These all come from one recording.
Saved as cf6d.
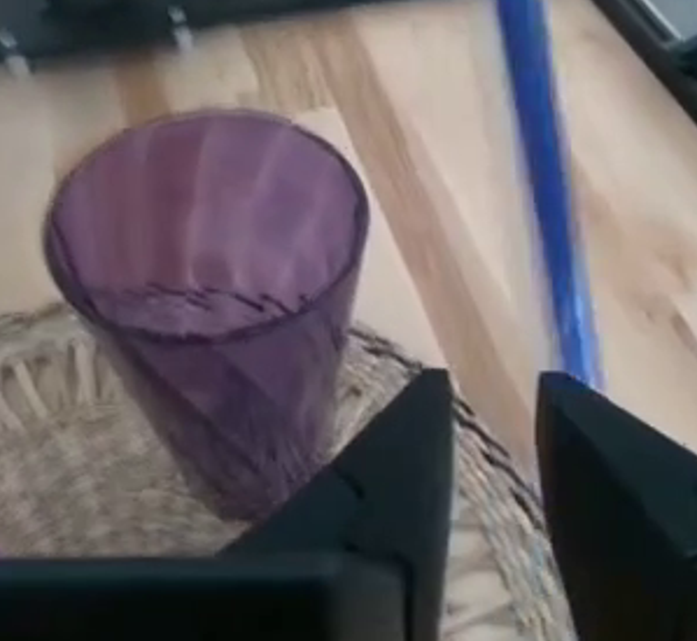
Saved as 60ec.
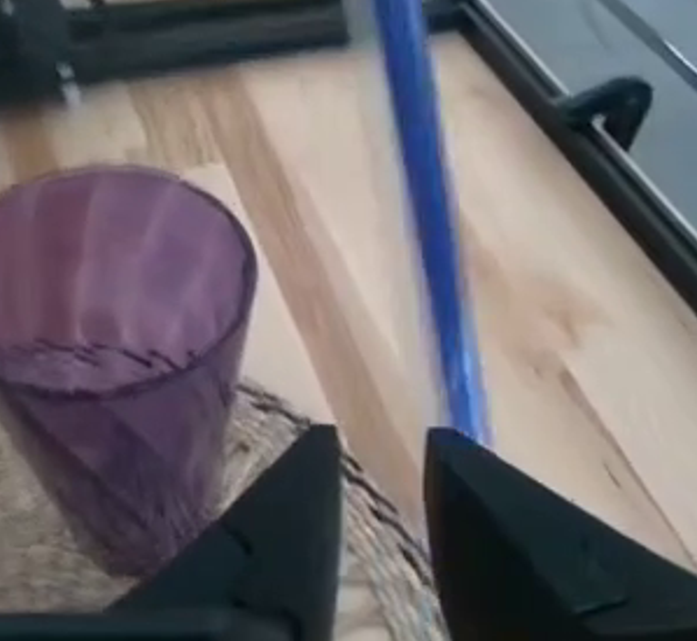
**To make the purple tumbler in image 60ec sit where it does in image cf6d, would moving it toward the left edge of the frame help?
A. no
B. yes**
A. no

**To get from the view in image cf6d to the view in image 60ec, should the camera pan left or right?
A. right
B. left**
A. right

